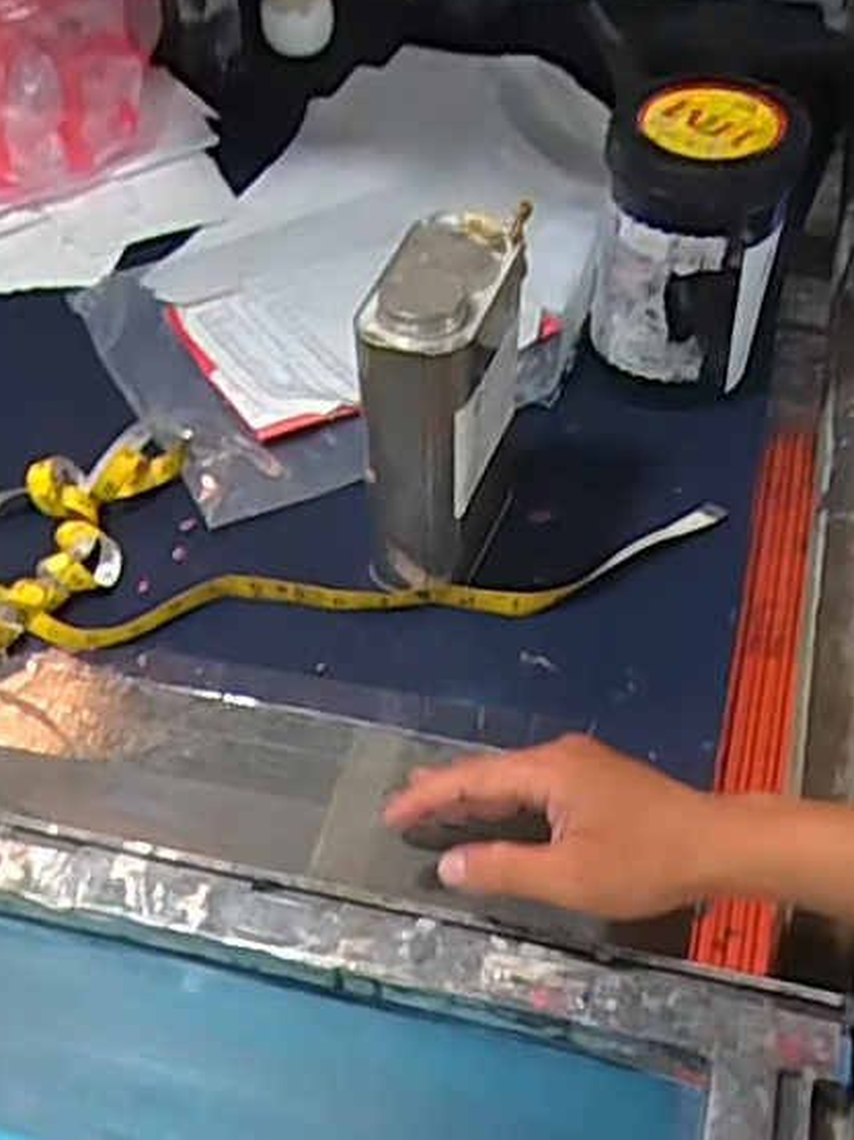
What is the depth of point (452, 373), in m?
0.614
